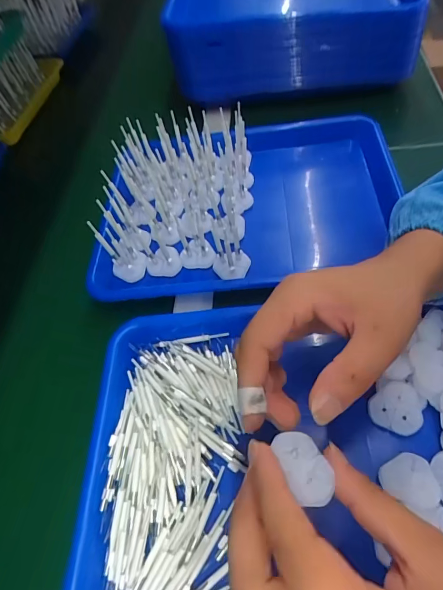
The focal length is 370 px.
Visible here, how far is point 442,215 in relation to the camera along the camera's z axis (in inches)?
10.27

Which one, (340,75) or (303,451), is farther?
(340,75)

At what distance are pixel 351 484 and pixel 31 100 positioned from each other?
727 millimetres

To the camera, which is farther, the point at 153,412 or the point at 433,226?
the point at 153,412

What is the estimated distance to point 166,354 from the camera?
13.17 inches

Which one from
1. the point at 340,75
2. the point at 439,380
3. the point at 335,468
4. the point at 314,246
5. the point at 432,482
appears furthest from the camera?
the point at 340,75

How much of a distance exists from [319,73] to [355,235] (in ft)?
0.855

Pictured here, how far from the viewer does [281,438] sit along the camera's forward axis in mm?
200

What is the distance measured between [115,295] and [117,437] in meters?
0.133

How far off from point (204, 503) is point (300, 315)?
157 mm

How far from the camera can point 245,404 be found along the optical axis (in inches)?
8.07

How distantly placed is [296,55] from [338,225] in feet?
0.809

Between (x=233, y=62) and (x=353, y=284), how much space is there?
1.291 feet

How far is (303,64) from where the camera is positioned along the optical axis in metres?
0.481

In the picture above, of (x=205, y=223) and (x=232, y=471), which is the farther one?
(x=205, y=223)

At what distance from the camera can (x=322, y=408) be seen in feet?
0.610

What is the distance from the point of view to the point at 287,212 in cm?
42.1

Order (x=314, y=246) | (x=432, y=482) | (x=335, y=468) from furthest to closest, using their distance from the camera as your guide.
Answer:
(x=314, y=246) → (x=432, y=482) → (x=335, y=468)

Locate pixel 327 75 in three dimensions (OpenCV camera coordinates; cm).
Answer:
(14.4, -30.0, 49.7)

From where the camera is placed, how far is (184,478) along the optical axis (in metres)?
0.280

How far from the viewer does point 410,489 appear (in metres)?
0.246

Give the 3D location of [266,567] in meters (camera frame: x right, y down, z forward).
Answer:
(0.019, 0.116, 0.157)

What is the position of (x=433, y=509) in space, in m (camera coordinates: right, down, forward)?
(0.138, 0.140, 0.236)
